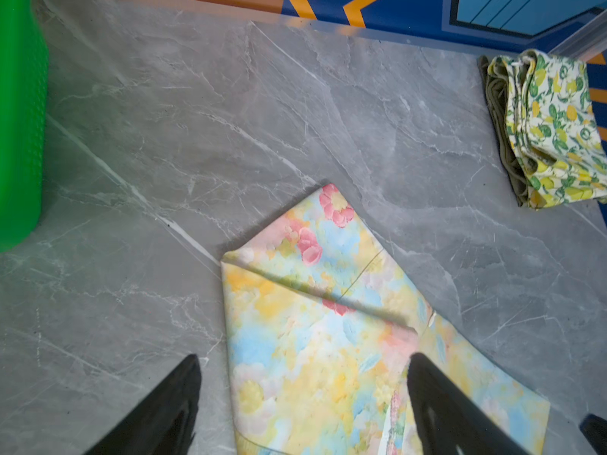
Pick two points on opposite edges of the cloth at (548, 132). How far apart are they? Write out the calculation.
Actual size ≈ 21.7 cm
Endpoints: (526, 50), (568, 202)
Size in pixels = sqrt((568 - 526)^2 + (202 - 50)^2) = 158 px
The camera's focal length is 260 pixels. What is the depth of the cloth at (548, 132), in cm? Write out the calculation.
Depth = focal length * actual size / size in pixels = 260 * 21.7 / 158 = 35.7 cm
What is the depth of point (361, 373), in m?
0.27
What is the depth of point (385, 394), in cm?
27.0
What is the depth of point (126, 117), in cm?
25.0
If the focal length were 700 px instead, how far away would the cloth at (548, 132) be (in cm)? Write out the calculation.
Depth = focal length * actual size / size in pixels = 700 * 21.7 / 158 = 96.1 cm
